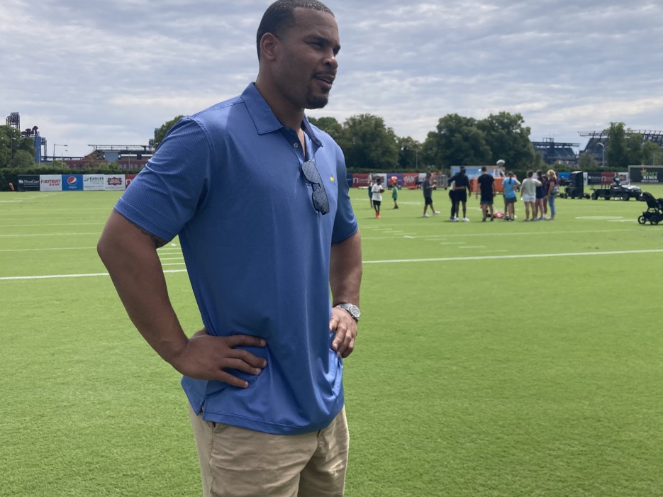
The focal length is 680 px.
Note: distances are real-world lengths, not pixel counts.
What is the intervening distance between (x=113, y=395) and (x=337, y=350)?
3.16 m

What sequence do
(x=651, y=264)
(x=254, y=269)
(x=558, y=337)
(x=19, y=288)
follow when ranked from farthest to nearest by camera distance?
(x=651, y=264), (x=19, y=288), (x=558, y=337), (x=254, y=269)

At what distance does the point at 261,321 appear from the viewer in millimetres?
2019

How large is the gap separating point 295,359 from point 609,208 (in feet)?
102

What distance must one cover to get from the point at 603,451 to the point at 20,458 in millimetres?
3335

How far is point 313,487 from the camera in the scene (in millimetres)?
2343

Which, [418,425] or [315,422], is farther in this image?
[418,425]

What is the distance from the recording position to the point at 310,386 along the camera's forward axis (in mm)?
2090

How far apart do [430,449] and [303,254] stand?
2340mm

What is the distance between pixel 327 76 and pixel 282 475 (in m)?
1.26

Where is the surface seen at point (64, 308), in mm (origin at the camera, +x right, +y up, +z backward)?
(-3145, -707, -8091)

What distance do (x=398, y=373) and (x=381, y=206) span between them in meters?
28.2

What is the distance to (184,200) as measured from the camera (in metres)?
1.95

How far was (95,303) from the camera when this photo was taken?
8423 millimetres

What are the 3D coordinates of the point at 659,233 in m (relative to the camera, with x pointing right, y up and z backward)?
(8.52, 0.39, -17.57)

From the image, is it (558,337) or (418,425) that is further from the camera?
(558,337)

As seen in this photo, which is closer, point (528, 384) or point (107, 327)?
point (528, 384)

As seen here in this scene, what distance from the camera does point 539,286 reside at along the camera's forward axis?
31.2 feet

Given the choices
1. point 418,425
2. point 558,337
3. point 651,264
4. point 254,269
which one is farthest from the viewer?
point 651,264

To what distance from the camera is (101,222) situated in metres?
22.4

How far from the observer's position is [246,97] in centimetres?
216

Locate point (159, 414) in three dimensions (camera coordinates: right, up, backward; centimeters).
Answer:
(-115, -111, -463)

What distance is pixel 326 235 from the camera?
2.26 meters
